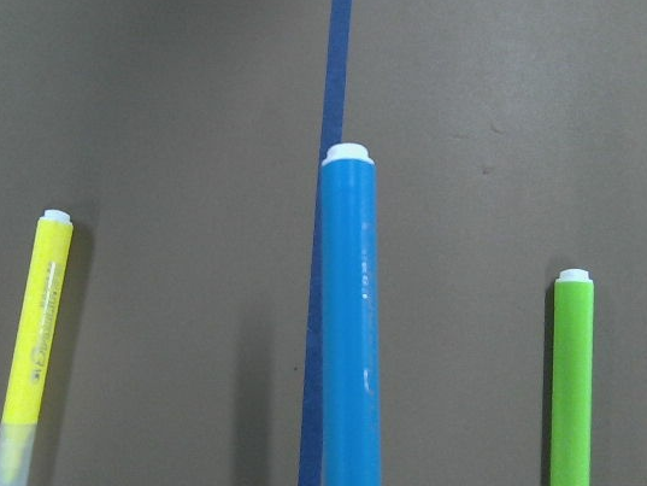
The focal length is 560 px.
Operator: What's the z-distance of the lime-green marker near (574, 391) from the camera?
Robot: 23.6 centimetres.
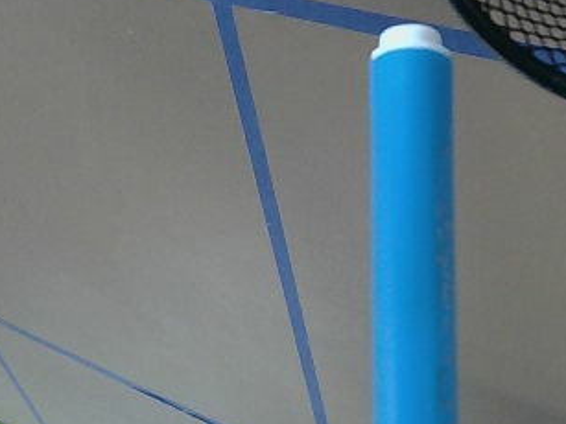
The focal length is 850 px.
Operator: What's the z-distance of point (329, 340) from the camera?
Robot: 49.3 centimetres.
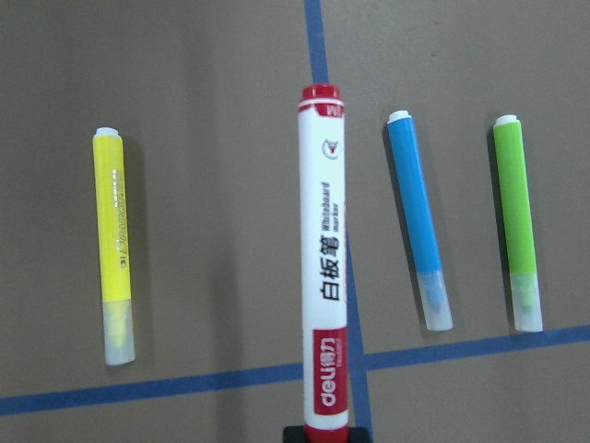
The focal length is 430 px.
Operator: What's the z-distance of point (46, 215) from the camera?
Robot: 25.0 centimetres.
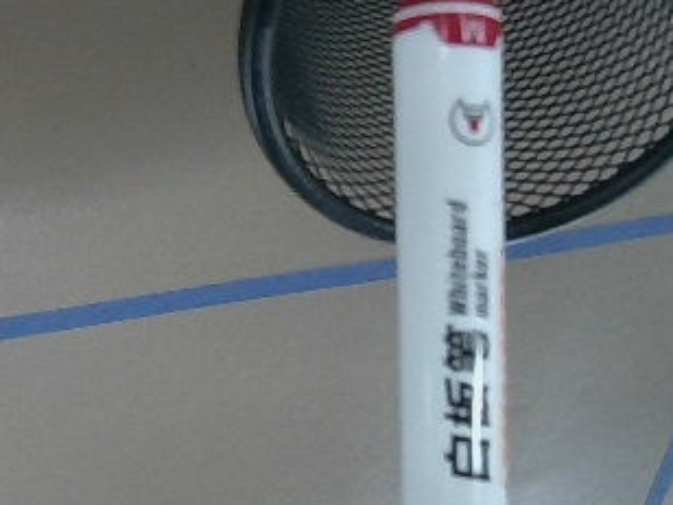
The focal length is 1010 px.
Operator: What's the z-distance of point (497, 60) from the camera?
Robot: 13.2 centimetres.
